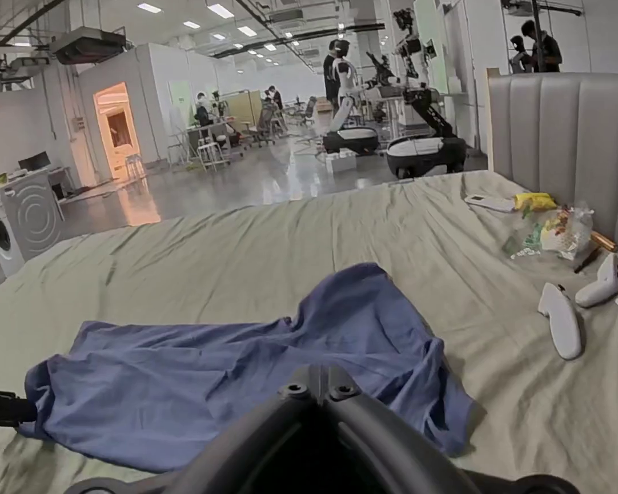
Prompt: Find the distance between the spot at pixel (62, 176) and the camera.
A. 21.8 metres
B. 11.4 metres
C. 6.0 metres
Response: C.

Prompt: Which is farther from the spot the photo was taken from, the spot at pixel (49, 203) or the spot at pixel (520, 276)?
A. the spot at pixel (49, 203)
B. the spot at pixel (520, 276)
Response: A.

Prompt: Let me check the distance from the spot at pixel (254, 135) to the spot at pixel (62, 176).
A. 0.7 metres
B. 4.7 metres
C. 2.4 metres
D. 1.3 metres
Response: B.

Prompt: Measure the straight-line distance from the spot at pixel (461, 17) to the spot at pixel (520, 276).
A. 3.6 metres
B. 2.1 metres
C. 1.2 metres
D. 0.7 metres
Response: A.

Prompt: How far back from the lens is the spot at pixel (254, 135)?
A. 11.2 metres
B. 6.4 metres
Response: B.

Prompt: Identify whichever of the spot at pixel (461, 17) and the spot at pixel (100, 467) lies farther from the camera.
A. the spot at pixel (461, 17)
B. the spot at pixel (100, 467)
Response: A.

